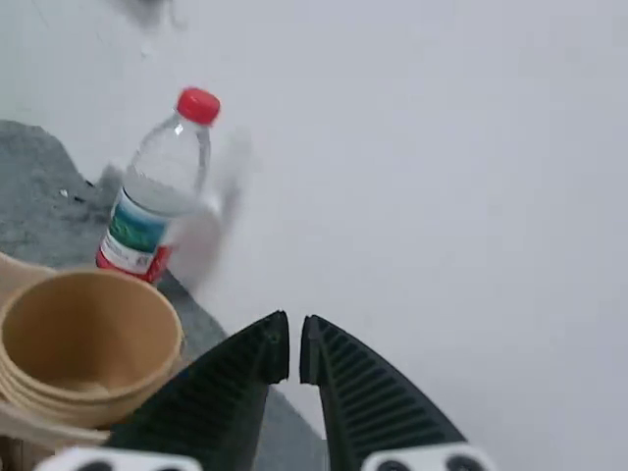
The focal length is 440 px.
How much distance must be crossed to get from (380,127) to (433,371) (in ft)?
0.664

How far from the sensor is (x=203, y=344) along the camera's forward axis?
43.8 cm

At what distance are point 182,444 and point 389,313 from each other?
1.024ft

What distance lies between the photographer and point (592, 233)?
0.294 meters

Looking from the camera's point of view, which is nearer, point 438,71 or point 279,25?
point 438,71

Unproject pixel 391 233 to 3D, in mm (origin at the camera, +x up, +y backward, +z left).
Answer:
(-3, -364, -67)

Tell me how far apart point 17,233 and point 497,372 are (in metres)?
0.442

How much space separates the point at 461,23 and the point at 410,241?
16.2cm

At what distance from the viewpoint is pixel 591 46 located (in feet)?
0.910

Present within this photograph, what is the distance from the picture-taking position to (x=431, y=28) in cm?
32.3

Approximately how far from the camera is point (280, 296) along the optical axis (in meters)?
0.426

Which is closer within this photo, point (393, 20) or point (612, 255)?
point (612, 255)

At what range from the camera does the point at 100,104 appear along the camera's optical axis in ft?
1.607

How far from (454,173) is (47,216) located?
1.305 ft

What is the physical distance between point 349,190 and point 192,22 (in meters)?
0.219

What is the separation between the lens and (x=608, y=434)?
0.989 ft

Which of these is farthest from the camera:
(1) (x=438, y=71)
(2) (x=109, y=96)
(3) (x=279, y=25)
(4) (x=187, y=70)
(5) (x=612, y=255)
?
(2) (x=109, y=96)

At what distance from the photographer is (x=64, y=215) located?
47.1 cm

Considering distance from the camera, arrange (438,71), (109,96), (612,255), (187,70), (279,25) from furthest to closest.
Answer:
1. (109,96)
2. (187,70)
3. (279,25)
4. (438,71)
5. (612,255)

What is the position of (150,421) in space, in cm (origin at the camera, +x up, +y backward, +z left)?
(-3.5, -8.2, 2.9)

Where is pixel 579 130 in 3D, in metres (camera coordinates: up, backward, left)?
(0.064, -0.289, -0.174)

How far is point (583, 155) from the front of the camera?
0.290 m

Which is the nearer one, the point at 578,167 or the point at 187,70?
the point at 578,167
